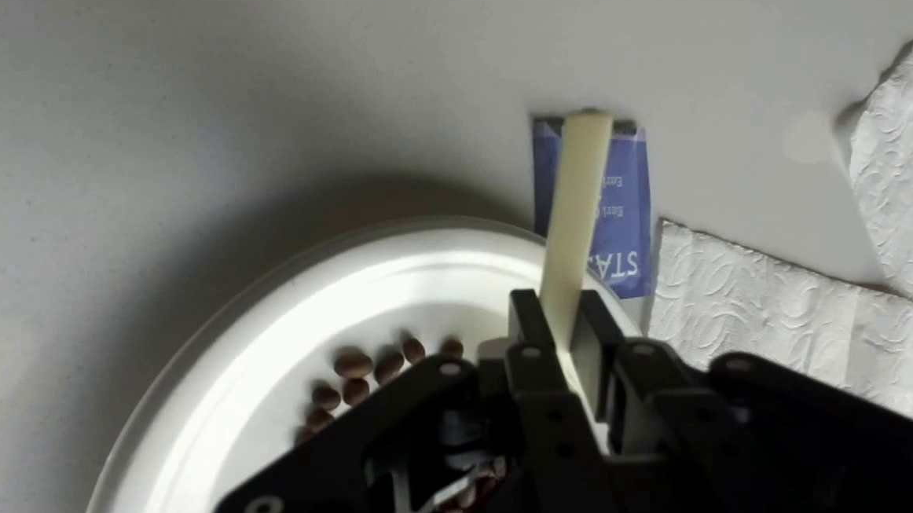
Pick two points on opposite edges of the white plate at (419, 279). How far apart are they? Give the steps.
Real size ≈ 15.2 cm
Edges: (86, 512), (501, 224)
Apparent size = √((501 - 86)² + (512 - 224)²) = 505 px
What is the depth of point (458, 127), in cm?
21.9
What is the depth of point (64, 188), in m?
0.158
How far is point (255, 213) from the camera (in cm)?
18.3
